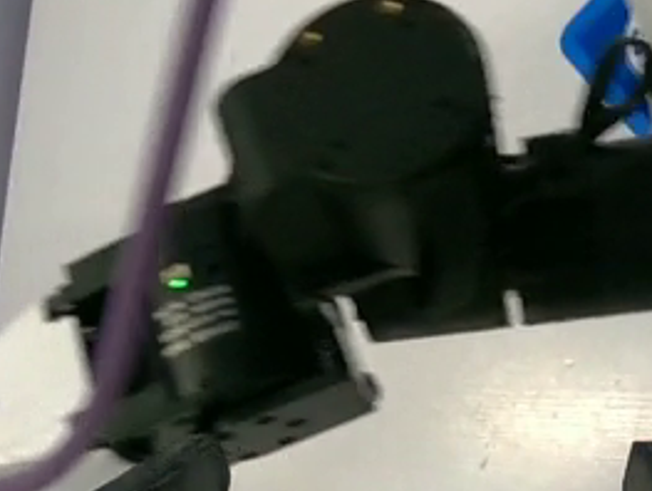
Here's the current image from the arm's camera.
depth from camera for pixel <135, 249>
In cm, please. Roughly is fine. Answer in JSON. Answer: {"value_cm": 30}
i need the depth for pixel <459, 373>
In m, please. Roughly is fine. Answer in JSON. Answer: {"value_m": 0.61}
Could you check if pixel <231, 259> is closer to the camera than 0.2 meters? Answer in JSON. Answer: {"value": false}
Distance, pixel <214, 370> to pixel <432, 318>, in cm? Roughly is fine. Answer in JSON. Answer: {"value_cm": 7}
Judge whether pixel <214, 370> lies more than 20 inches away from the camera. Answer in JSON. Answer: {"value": false}
